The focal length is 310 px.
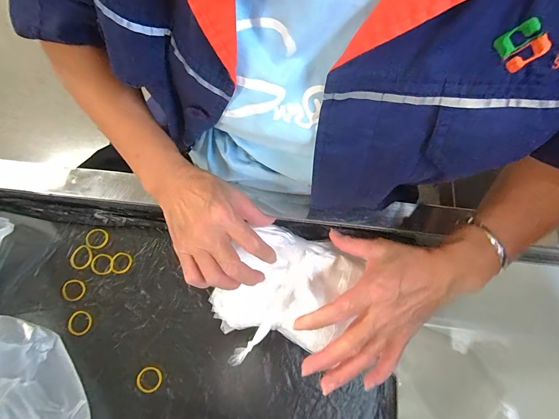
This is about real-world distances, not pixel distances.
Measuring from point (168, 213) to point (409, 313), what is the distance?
243 mm

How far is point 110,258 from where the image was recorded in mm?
384

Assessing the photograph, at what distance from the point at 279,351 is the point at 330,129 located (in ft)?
0.881

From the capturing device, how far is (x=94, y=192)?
0.356 meters

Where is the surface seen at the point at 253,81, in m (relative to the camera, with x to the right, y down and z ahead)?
(-0.019, -0.091, 0.214)

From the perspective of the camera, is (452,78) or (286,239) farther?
(286,239)

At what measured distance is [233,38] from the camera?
0.186 meters

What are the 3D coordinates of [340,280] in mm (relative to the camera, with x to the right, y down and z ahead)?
(65, 75, 348)

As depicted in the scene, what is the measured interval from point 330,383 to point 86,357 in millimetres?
273

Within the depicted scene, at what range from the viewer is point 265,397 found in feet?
1.191

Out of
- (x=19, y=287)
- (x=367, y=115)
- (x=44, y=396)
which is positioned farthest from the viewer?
(x=19, y=287)

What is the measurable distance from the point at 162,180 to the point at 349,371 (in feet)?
0.806

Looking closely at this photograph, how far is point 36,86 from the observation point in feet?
3.579

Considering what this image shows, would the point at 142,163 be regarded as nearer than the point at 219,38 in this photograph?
No

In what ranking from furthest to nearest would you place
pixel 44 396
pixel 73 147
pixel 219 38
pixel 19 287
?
pixel 73 147 → pixel 19 287 → pixel 44 396 → pixel 219 38

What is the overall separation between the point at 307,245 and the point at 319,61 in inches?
8.11

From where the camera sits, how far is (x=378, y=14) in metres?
0.159

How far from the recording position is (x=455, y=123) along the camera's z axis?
200 millimetres

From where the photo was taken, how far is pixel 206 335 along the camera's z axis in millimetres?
374

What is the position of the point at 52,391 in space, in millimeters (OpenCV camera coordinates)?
(-243, 194, 340)

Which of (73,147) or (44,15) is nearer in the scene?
(44,15)

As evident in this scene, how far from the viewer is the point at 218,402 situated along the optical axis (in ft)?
1.173

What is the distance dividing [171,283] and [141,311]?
4.5 cm
